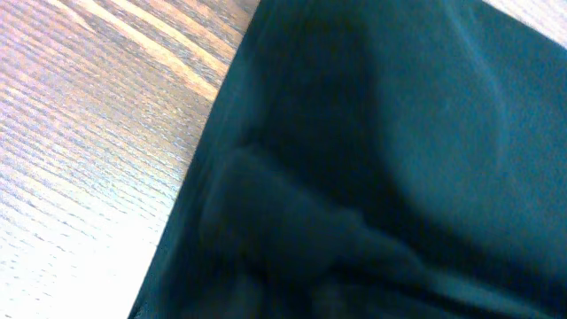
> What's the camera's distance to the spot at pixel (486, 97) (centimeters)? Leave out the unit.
17.9
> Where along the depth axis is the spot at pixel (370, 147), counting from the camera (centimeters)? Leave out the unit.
15.6
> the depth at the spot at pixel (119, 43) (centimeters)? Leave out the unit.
13.5
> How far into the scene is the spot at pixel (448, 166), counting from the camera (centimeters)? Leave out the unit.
16.7
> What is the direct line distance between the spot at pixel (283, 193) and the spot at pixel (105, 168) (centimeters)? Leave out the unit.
8.2
